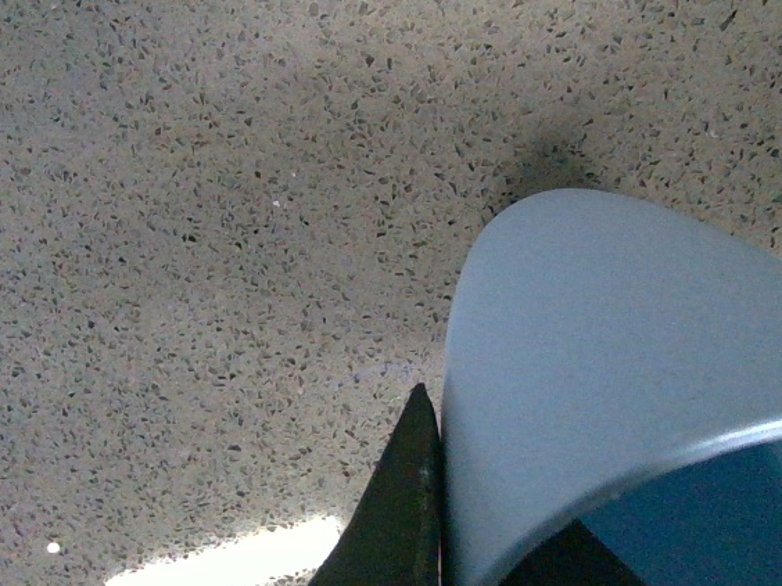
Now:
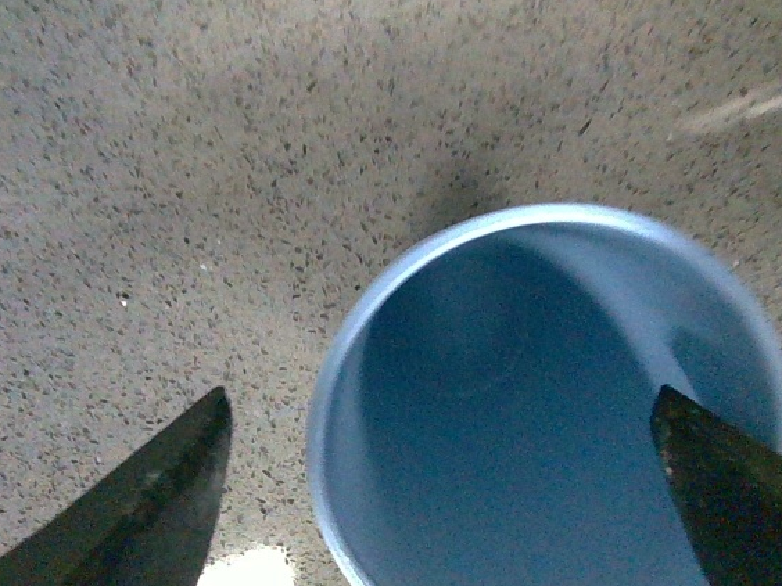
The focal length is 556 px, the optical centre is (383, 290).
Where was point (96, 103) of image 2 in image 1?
[154, 22]
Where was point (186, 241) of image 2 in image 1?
[256, 175]
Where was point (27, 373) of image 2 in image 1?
[92, 324]
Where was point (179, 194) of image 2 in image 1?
[247, 122]
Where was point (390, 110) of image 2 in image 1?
[487, 12]
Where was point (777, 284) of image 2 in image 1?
out of view
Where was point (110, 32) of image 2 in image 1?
out of view
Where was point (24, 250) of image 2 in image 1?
[84, 190]
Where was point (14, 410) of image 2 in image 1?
[81, 363]
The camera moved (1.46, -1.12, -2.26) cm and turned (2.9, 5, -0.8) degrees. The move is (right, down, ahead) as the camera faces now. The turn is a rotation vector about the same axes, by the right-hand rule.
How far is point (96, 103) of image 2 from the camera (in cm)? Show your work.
In image 1: (154, 22)
Lens distortion: small
Corrected for the turn = (154, 22) rotated by (-2.9, -5, 0.8) degrees = (105, 42)
Parallax in y = 42 - 103 = -61 px
Pixels from centre = 42 - 290 = -248 px
Depth = (focal length * move down - pixels from centre * move ahead) / parallax = (556 * (-1.12) - (-248) * (-2.26)) / (-61) = (-622.72 - 560.48) / (-61) = -1183.2 / (-61) = 19.4 cm
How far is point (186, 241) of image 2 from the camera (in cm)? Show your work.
In image 1: (256, 175)
Lens distortion: small
Corrected for the turn = (256, 175) rotated by (-2.9, -5, 0.8) degrees = (207, 200)
Parallax in y = 200 - 241 = -41 px
Pixels from centre = 200 - 290 = -90 px
Depth = (focal length * move down - pixels from centre * move ahead) / parallax = (556 * (-1.12) - (-90) * (-2.26)) / (-41) = (-622.72 - 203.4) / (-41) = -826.12 / (-41) = 20.1 cm
